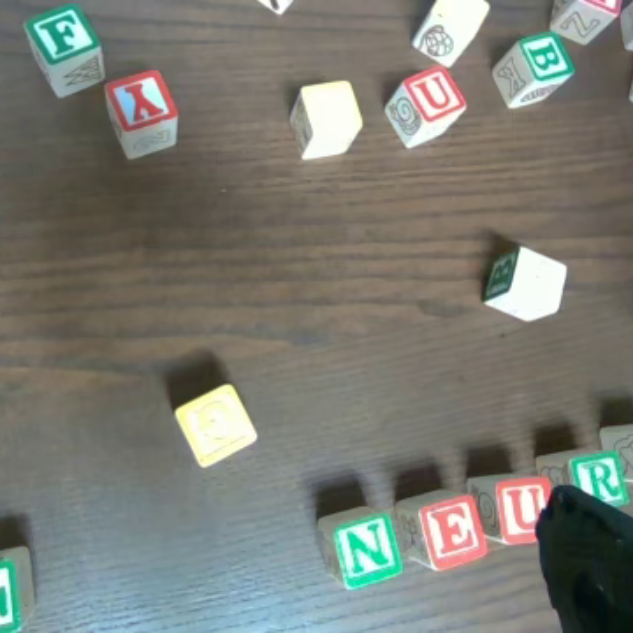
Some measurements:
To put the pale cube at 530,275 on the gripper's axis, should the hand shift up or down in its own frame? Move down.
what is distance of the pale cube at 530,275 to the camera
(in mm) I'd say 314 millimetres.
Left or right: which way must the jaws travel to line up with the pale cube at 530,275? Confirmed: right.
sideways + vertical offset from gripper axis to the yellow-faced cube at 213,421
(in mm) It's 21 millimetres left and 91 millimetres down.
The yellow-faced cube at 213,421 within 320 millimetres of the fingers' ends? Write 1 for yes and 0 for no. 1
